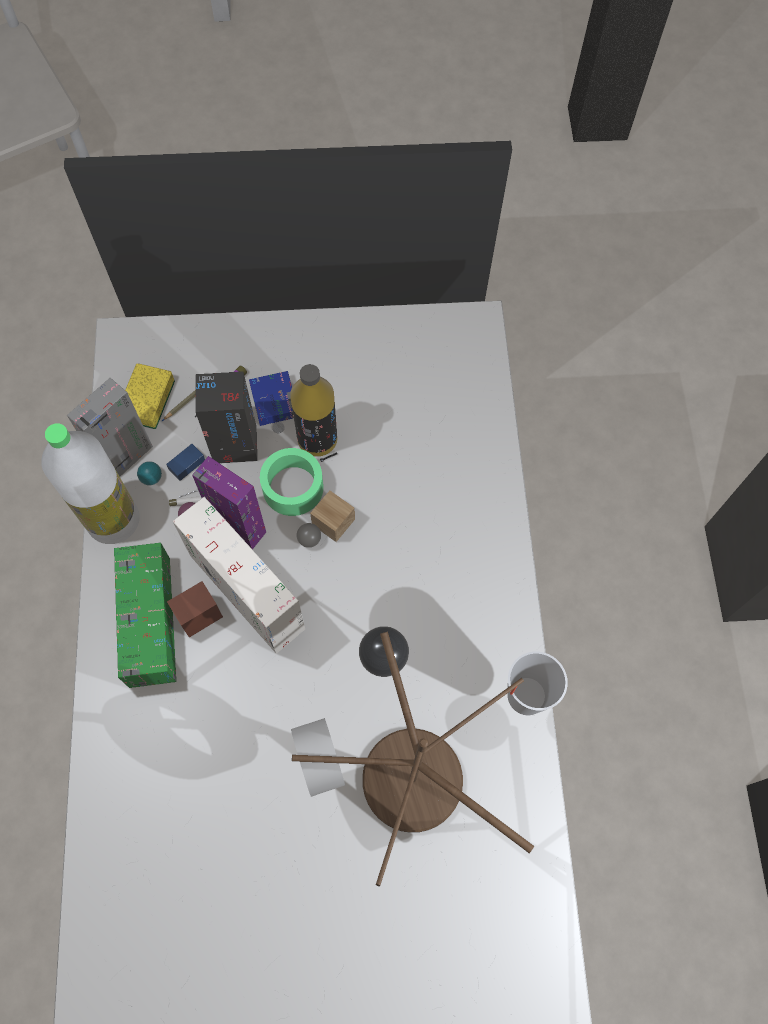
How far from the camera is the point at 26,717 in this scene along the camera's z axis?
2.390m

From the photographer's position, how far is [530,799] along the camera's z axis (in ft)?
4.748

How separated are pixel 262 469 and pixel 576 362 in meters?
1.452

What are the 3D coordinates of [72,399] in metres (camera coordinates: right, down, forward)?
(-0.868, -0.313, 2.725)

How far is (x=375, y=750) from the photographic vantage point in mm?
1458

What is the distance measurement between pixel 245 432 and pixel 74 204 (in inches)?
70.62

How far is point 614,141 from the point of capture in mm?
3095

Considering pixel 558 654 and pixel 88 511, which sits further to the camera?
pixel 558 654

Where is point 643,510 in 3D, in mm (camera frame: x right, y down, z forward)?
(694, -4, 2615)

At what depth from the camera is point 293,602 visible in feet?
4.589

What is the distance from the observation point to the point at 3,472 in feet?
8.655

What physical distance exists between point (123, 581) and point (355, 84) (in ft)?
7.447

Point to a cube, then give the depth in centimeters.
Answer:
(333, 516), 156.1 centimeters

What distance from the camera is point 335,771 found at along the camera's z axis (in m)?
1.283

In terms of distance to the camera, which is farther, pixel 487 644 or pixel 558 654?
pixel 558 654

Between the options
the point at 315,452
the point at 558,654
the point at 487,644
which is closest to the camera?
the point at 487,644

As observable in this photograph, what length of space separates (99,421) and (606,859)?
1560 mm

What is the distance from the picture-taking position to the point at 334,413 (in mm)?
1569
